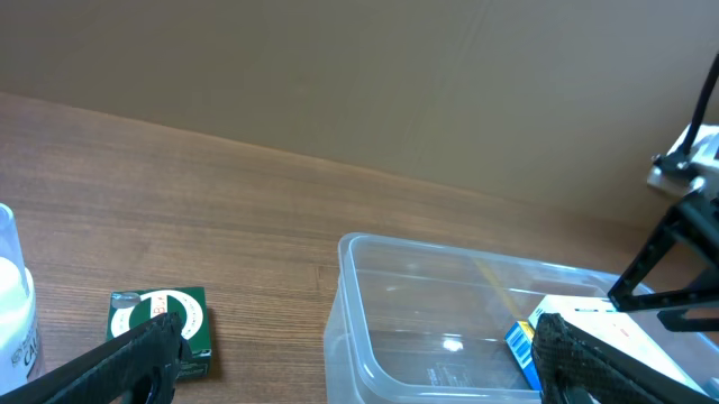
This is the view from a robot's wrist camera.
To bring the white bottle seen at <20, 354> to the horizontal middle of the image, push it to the right.
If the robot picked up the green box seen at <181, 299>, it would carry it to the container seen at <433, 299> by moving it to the right in the frame.
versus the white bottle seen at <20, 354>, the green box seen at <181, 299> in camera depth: farther
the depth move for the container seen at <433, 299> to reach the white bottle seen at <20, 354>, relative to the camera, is closer
